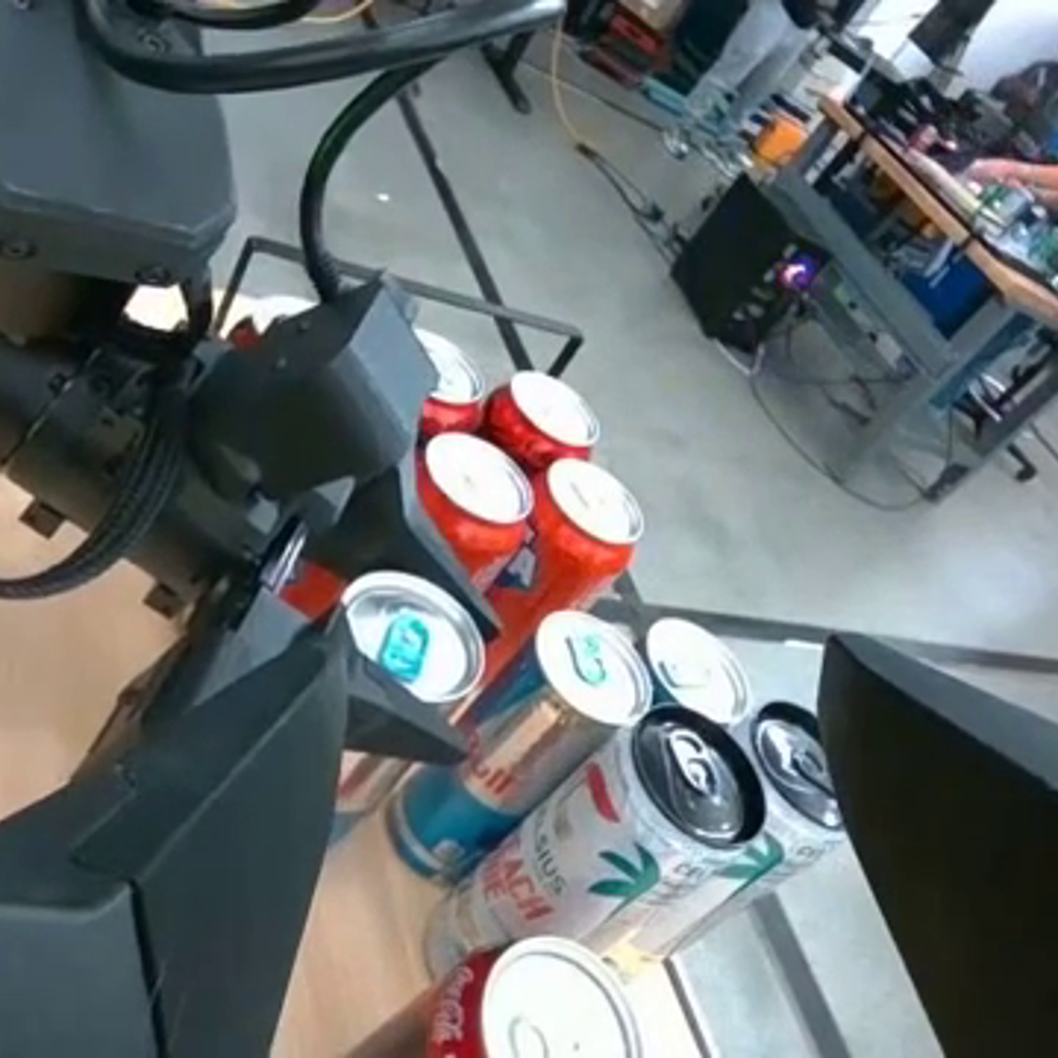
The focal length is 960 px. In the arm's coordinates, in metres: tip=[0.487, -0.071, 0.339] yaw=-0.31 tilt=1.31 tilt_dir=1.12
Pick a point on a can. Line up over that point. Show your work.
Can: at (553, 706)
Where the gripper would land: below the image
Error right in the image ≈ 0.092 m
Error up in the image ≈ 0.160 m
Image right, in the arm's axes = (cos(yaw), sin(yaw)) = (cos(-0.31), sin(-0.31)) = (0.952, -0.305)
Image up, in the arm's axes = (-sin(yaw), cos(yaw)) = (0.305, 0.952)
Move = error right · image right + error up · image up = 0.092 · (0.952, -0.305) + 0.160 · (0.305, 0.952) = (0.136, 0.124) m
Target = tip + move = (0.487, -0.071) + (0.136, 0.124) = (0.623, 0.053) m
Distance to move = √(0.136² + 0.124²) = 0.184 m
Lined up before the move (within 0.02 m)? 0.184 ≥ 0.02, so no
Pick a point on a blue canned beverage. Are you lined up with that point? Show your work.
Blue canned beverage: at (697, 671)
Where the gripper would land: below the image
Error right in the image ≈ 0.158 m
Error up in the image ≈ 0.201 m
Image right, in the arm's axes = (cos(yaw), sin(yaw)) = (cos(-0.31), sin(-0.31)) = (0.952, -0.305)
Image up, in the arm's axes = (-sin(yaw), cos(yaw)) = (0.305, 0.952)
Move = error right · image right + error up · image up = 0.158 · (0.952, -0.305) + 0.201 · (0.305, 0.952) = (0.212, 0.143) m
Target = tip + move = (0.487, -0.071) + (0.212, 0.143) = (0.699, 0.072) m
Distance to move = √(0.212² + 0.143²) = 0.256 m
Lined up (within 0.02 m)? 0.256 ≥ 0.02, so no
